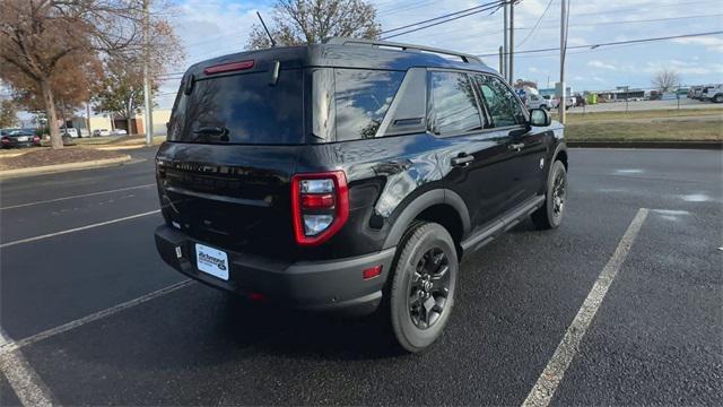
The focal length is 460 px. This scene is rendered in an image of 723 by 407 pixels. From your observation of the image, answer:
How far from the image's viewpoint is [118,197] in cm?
944

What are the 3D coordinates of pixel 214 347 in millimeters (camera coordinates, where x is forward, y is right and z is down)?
(3070, -974, 952)

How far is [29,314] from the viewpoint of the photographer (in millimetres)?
3738

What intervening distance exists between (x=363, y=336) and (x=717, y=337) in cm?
224

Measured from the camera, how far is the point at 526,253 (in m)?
4.66

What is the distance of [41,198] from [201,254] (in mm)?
9116

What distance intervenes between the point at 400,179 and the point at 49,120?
23988 mm

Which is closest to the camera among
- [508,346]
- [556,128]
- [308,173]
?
[308,173]

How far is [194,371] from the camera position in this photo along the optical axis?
9.21ft

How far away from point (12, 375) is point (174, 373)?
103 centimetres

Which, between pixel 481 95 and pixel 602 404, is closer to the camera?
pixel 602 404

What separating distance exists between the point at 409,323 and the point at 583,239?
3143 millimetres

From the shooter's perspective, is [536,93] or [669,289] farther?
[536,93]

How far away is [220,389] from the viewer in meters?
2.62

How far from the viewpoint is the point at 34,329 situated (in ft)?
11.4

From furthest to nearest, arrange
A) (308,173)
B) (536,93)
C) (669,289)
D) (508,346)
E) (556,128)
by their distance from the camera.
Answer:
(536,93) → (556,128) → (669,289) → (508,346) → (308,173)

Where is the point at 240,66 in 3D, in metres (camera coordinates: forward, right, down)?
(2.82, -0.74, -0.83)

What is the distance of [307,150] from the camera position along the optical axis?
7.84 ft

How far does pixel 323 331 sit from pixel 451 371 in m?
0.96

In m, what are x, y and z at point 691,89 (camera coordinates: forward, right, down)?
(62.53, 44.47, -15.28)

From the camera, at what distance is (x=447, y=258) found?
312 cm

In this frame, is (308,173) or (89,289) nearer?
(308,173)

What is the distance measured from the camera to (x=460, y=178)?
3.24 m
